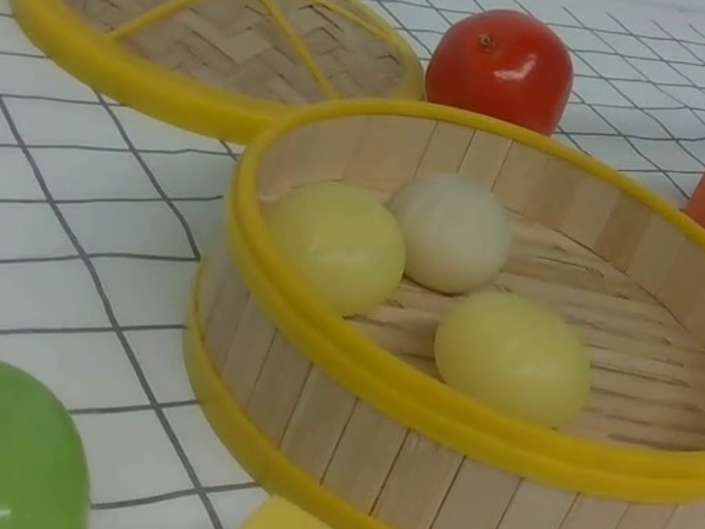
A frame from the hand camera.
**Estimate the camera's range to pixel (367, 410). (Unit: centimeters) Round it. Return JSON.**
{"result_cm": 37}

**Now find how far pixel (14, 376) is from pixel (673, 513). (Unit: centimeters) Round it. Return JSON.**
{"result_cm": 20}

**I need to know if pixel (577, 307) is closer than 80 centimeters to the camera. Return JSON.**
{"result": true}

